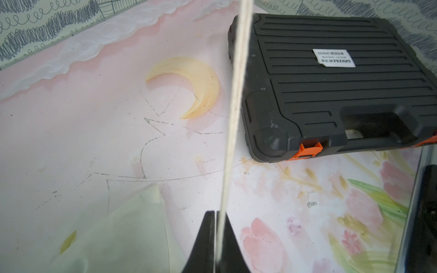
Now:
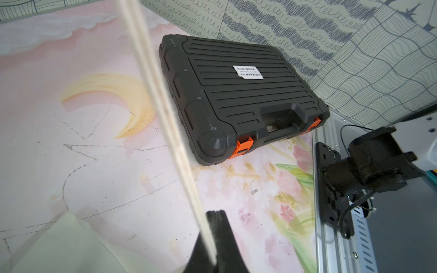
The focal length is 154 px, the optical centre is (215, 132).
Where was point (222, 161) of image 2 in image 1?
[277, 161]
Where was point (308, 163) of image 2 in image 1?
[403, 189]
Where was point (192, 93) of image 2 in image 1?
[256, 82]
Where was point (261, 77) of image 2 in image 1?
[353, 65]
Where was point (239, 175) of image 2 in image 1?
[296, 181]
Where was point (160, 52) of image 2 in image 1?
[229, 35]
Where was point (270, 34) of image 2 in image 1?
[381, 1]
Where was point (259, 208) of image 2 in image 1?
[314, 225]
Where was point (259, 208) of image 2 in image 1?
[313, 225]
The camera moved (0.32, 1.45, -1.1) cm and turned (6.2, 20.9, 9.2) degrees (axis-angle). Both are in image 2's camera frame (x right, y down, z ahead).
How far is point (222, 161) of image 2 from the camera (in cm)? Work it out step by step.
Same point in image 1: (277, 161)
Lens distortion: small
Corrected for the turn = (277, 161) rotated by (-6.2, -20.9, -9.2) degrees = (223, 170)
Parallax in y = 170 - 161 = 9 px, too small to triangulate
Estimated depth ≈ 28.0 cm
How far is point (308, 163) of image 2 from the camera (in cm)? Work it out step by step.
Same point in image 1: (403, 189)
Lens distortion: small
Corrected for the turn = (403, 189) rotated by (-6.2, -20.9, -9.2) degrees = (312, 170)
Parallax in y = 170 - 163 = 7 px, too small to triangulate
Estimated depth ≈ 37.9 cm
